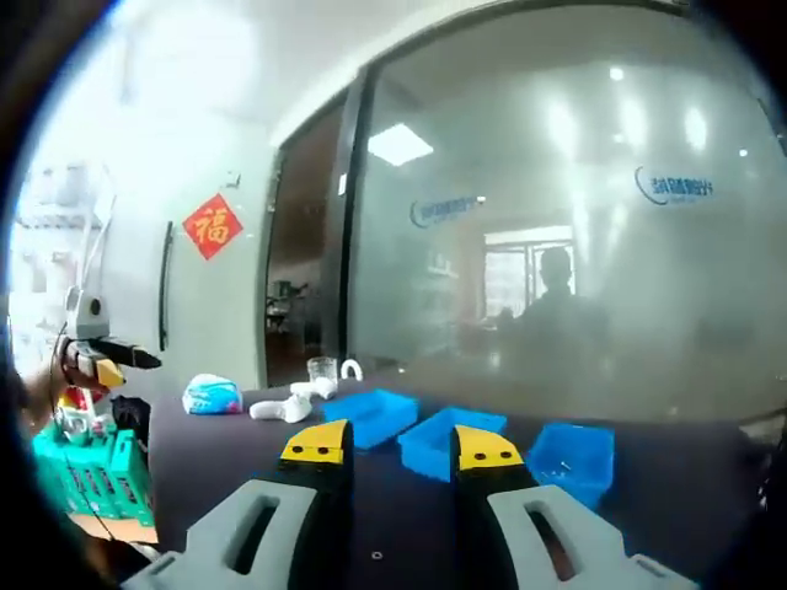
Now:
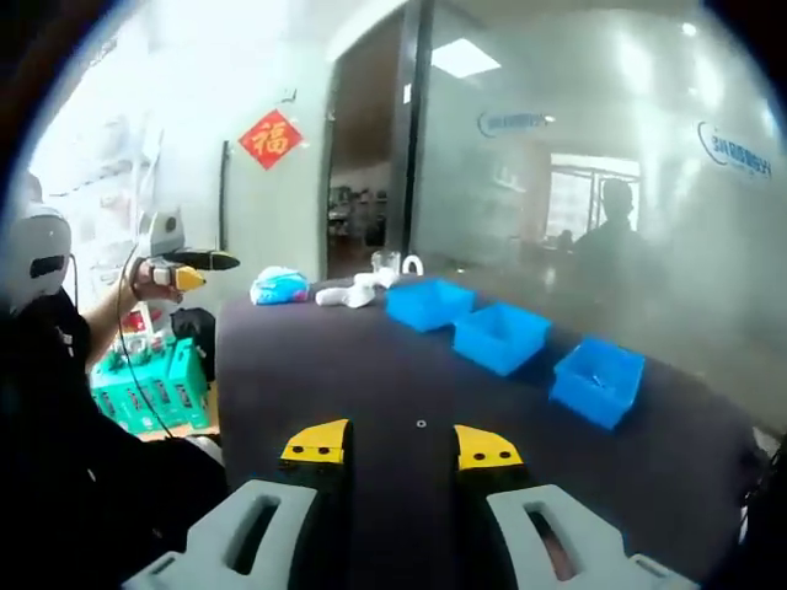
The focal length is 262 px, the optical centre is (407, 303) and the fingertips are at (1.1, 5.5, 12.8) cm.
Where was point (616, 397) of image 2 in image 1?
[593, 481]
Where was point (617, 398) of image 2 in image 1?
[595, 482]
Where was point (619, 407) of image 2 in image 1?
[598, 491]
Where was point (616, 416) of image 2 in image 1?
[597, 499]
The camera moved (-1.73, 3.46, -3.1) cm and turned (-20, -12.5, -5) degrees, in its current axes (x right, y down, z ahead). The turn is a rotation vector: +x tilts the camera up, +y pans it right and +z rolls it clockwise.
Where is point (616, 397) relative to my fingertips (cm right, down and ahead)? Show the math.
In image 1: (593, 481)
Lens distortion: too large to triangulate
Depth ≈ 22.1 cm
Right of the camera ≈ 24.8 cm
Down from the camera ≈ 11.2 cm
Offset = (right, down, depth) - fingertips = (24.8, 11.2, 22.1) - (1.1, 5.5, 12.8) = (23.7, 5.7, 9.3) cm
Is that point where the fingertips would close? no
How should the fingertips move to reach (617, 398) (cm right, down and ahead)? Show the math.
In image 1: (595, 482)
Lens distortion: too large to triangulate
Depth ≈ 21.9 cm
Right of the camera ≈ 24.8 cm
Down from the camera ≈ 11.3 cm
Offset = (right, down, depth) - fingertips = (24.8, 11.3, 21.9) - (1.1, 5.5, 12.8) = (23.7, 5.8, 9.1) cm
Is that point where the fingertips would close? no
